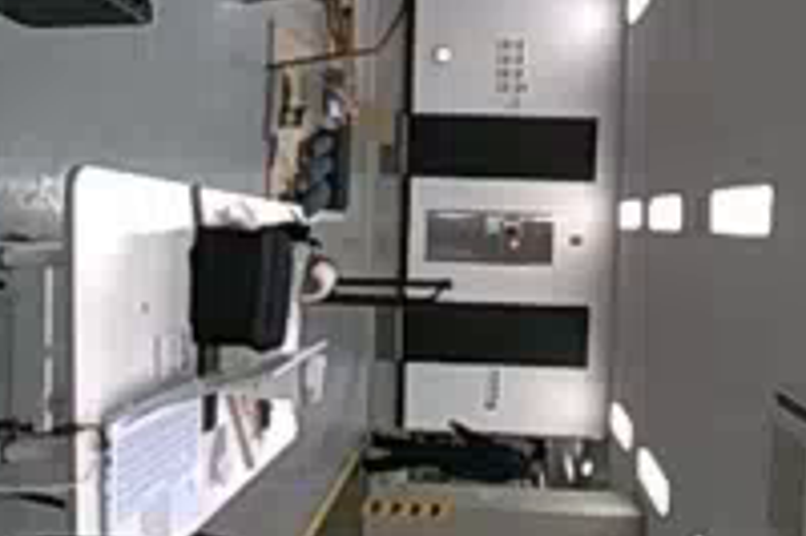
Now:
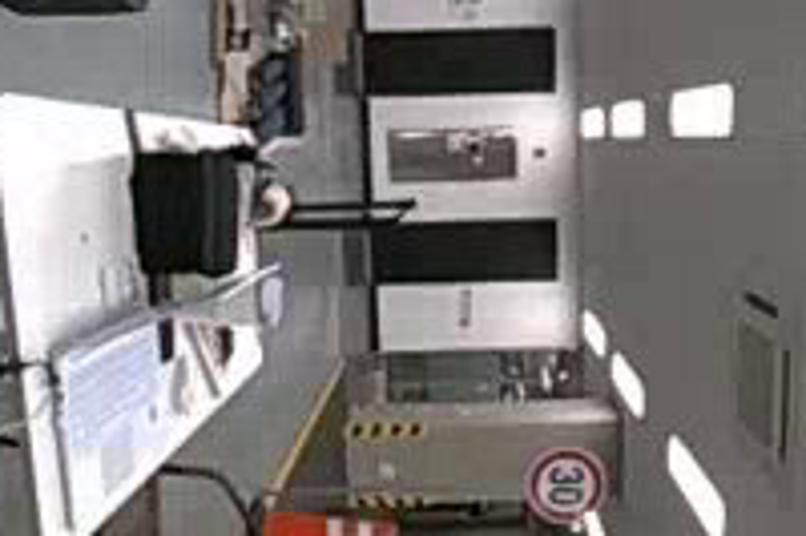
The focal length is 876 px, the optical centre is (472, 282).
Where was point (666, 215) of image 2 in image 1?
[701, 311]
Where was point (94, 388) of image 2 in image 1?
[140, 454]
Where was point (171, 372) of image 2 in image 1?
[210, 442]
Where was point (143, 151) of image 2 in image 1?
[204, 225]
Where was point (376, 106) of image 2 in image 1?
[418, 186]
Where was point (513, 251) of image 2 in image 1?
[545, 337]
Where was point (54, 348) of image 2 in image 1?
[108, 413]
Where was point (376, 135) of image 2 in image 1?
[416, 214]
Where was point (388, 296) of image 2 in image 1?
[417, 374]
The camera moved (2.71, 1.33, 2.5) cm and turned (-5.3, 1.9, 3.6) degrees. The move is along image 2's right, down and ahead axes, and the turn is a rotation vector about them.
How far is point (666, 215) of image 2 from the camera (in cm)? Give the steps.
Same point in image 1: (701, 311)
Lens distortion: small
Corrected for the turn = (701, 311) rotated by (5.3, -1.9, -3.6) degrees = (669, 217)
Parallax in x = 669 − 666 = 3 px, too small to triangulate
Estimated depth ≈ 624.6 cm
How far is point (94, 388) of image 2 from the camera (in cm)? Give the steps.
Same point in image 1: (140, 454)
Lens distortion: small
Corrected for the turn = (140, 454) rotated by (5.3, -1.9, -3.6) degrees = (121, 394)
Parallax in x = 121 − 94 = 27 px
Pixels from centre = 121 − 472 = -351 px
Depth = (focal length × move right − pixels from centre × move ahead) / parallax = (876 × 2.71 − (-351) × 2.5) / 27 = (2373.96 − (-877.5)) / 27 = 3251.46 / 27 = 120.4 cm
